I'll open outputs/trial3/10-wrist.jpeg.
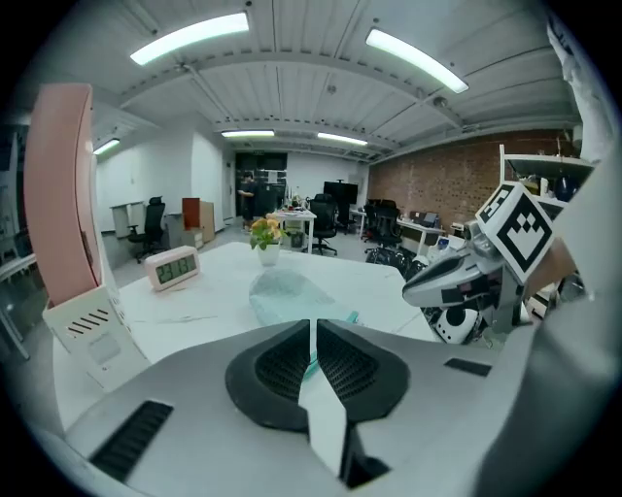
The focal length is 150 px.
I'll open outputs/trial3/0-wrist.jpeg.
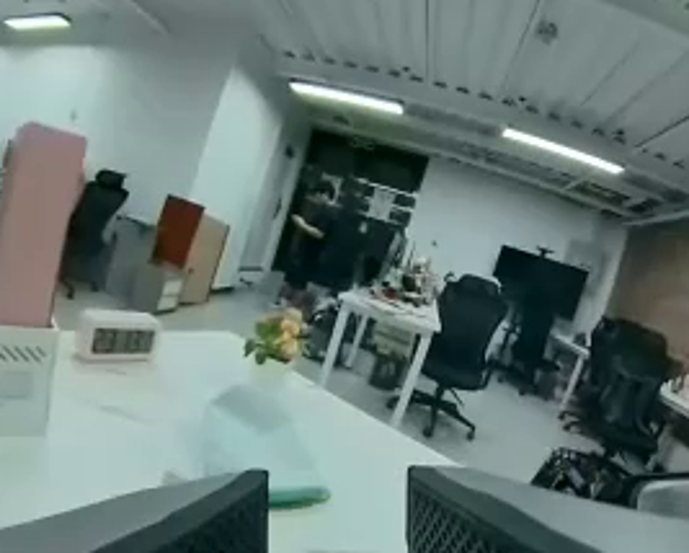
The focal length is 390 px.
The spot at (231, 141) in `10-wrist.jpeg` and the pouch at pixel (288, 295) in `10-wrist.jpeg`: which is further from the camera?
The spot at (231, 141) in `10-wrist.jpeg`.
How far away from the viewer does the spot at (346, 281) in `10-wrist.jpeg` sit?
1.2 feet.
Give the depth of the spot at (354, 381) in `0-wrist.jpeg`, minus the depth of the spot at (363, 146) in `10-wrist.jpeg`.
-2.1 feet.
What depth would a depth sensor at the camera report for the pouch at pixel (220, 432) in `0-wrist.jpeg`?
1.4 feet.
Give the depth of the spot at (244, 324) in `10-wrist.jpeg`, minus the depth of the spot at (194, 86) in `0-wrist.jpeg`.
-10.2 feet.
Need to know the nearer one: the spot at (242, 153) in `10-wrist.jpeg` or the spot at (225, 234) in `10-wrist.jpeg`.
The spot at (225, 234) in `10-wrist.jpeg`.
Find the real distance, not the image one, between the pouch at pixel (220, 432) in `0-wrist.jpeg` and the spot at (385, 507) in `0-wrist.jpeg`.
0.7 feet.
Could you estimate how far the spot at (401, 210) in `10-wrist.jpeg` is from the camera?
10.9 feet.
